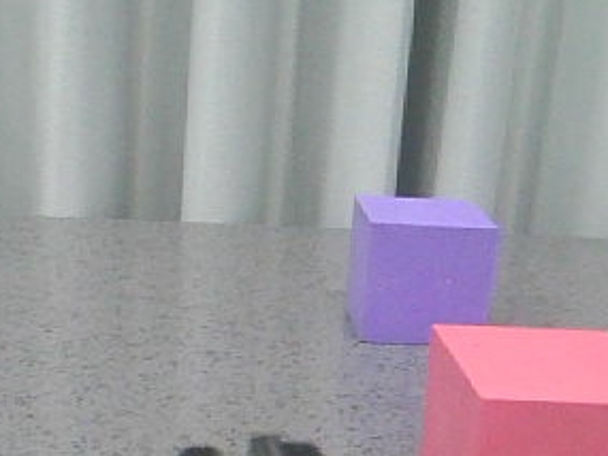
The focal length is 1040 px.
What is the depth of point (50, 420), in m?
0.401
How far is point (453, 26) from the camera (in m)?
0.708
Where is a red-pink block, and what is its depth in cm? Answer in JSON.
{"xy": [555, 431], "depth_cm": 29.3}
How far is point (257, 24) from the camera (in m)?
0.698
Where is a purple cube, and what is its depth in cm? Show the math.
Location: (423, 254)
Endpoints: (419, 342), (426, 199)
Size in the image = √((426 - 419)² + (342 - 199)²) = 143 px
Real size ≈ 7.2 cm
Distance from the camera = focal length × real size / size in the image = 1040 × 7.2 / 143 = 52.4 cm
